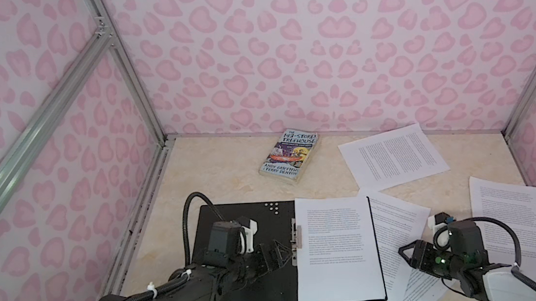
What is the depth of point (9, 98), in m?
0.68
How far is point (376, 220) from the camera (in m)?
1.02
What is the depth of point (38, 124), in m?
0.71
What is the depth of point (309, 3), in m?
0.94
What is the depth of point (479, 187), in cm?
109.0
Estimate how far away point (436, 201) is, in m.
1.06
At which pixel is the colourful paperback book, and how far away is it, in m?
(287, 158), 1.133 m
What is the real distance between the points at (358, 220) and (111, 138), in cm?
72.0
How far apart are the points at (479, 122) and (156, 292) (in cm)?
113.5
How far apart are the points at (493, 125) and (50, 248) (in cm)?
131.5
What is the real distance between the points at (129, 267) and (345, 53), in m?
0.83
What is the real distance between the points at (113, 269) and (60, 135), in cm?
38.4
